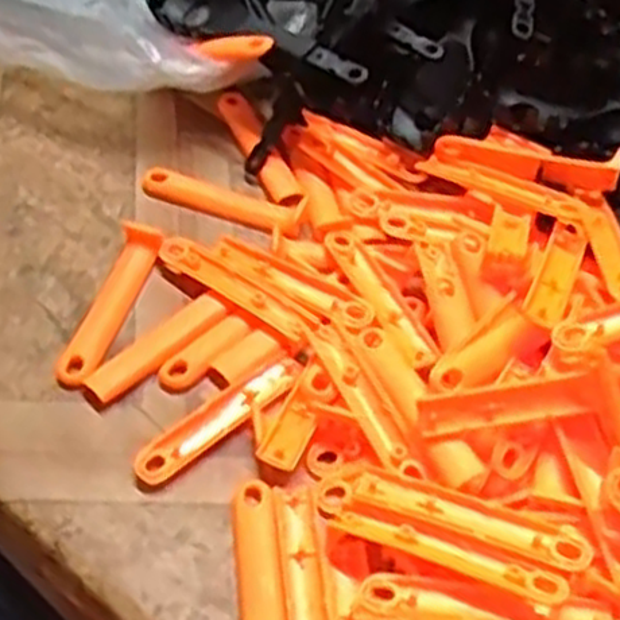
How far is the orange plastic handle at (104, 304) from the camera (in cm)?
39.3
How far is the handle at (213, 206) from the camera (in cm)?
42.5
